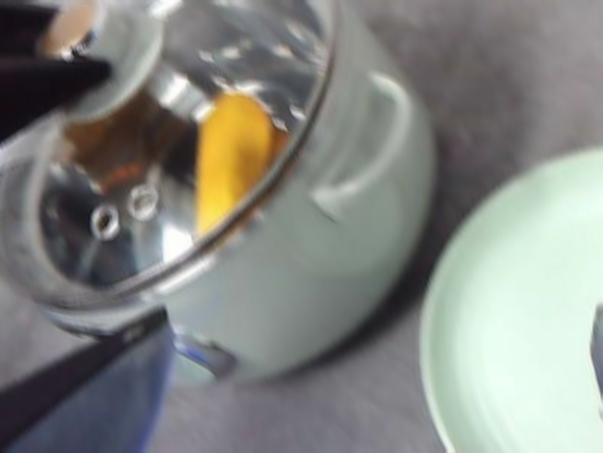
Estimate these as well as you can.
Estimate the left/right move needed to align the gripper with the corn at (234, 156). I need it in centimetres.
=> 9.1 cm left
